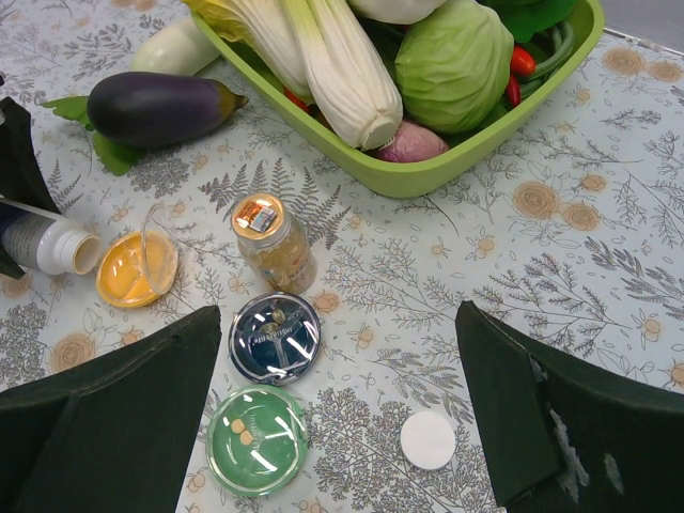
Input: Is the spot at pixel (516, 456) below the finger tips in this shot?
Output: yes
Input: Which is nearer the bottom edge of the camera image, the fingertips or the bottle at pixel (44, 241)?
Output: the fingertips
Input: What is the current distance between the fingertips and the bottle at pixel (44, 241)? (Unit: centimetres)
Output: approximately 29.8 cm
